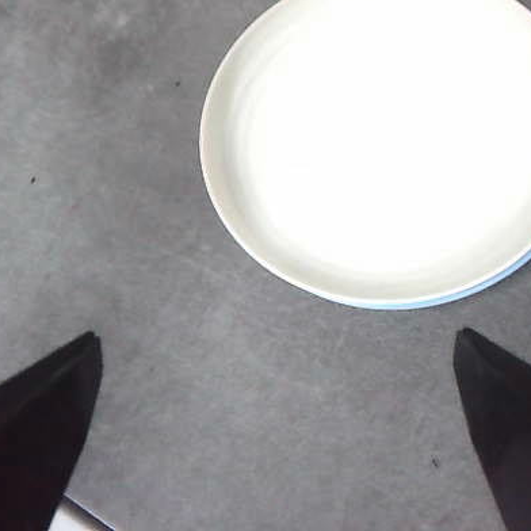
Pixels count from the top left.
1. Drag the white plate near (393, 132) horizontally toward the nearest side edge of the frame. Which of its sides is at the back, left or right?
left
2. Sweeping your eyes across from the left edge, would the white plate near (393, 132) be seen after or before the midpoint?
after
